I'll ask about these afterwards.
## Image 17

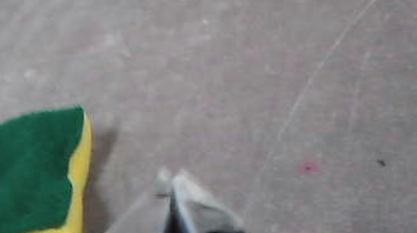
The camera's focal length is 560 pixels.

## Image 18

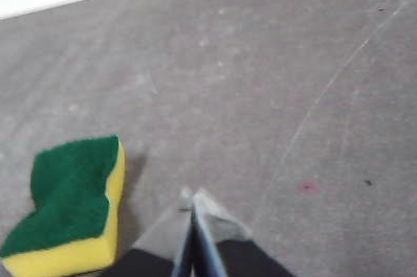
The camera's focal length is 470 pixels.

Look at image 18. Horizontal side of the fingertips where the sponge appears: left
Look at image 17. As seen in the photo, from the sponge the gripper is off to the right.
